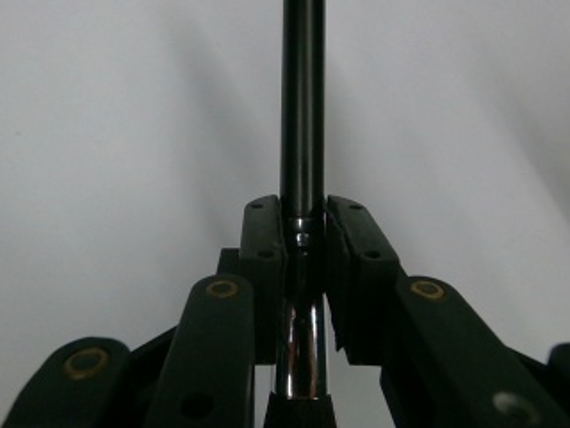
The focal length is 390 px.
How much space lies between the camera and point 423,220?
159 mm

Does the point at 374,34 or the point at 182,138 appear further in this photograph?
the point at 374,34

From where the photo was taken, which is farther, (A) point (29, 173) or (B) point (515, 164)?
(B) point (515, 164)

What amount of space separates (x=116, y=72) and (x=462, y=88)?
143mm

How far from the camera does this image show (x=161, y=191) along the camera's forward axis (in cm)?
14.2

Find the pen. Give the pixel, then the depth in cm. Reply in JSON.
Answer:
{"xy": [303, 106], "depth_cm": 8.6}

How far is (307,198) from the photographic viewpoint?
0.087 metres

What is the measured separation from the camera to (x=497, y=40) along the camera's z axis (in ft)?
0.582

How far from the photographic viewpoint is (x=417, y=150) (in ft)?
0.534

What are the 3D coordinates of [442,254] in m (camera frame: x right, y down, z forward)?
(0.063, 0.016, 0.159)

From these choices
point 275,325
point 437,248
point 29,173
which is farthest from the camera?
point 437,248

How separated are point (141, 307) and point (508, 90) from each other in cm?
17.9

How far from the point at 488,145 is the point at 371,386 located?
111 millimetres

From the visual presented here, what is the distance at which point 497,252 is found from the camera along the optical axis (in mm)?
163

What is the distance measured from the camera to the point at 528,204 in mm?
169

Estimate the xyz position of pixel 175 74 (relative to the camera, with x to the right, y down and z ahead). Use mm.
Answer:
(-43, -54, 148)

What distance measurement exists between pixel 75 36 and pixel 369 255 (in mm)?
139

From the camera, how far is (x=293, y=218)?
3.46 inches
